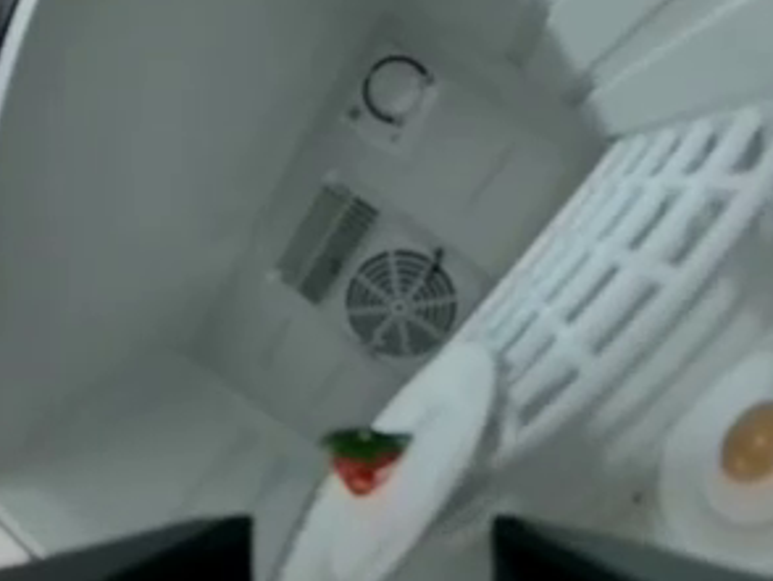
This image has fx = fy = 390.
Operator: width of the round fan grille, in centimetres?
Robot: 8.2cm wide.
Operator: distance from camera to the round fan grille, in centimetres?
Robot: It's about 27.8cm away.
